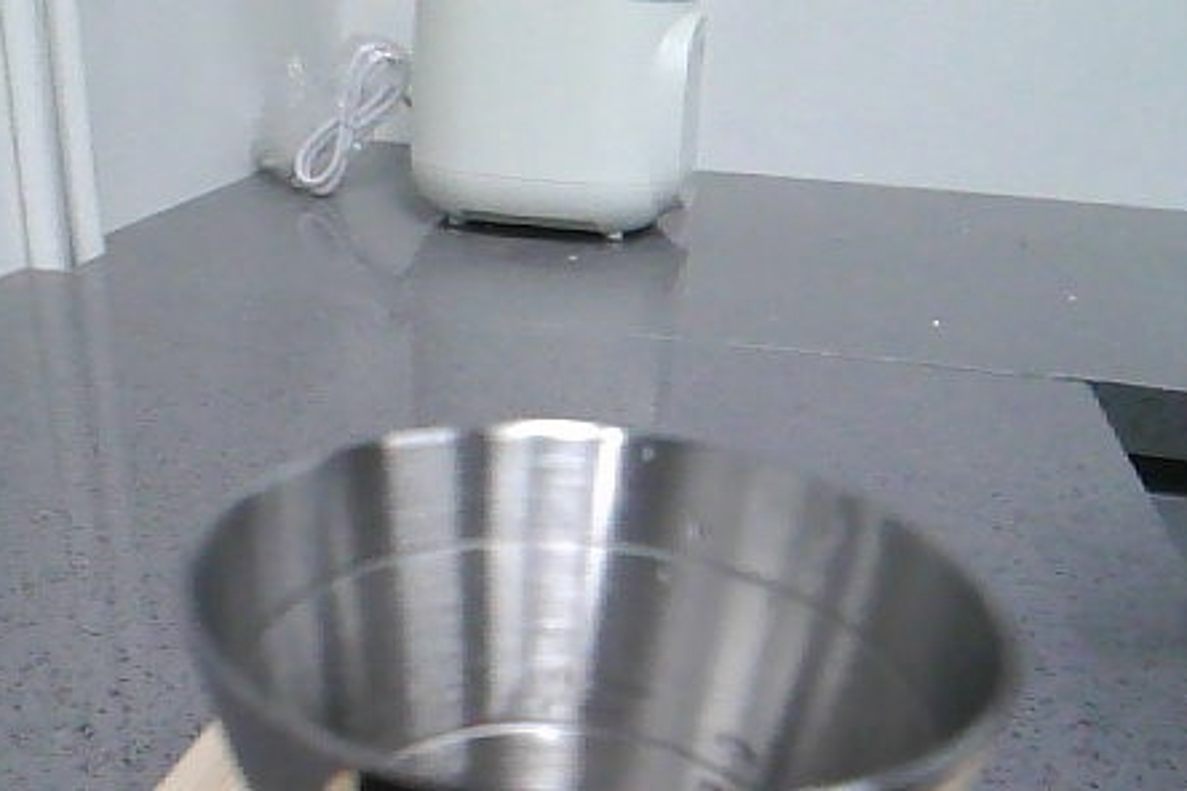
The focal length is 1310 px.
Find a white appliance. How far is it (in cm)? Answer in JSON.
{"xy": [552, 105], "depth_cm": 91.8}
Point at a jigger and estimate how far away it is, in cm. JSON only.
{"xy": [592, 706], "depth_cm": 11.9}
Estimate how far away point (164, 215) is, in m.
0.956
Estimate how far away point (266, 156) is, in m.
1.090
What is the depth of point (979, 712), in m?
0.081
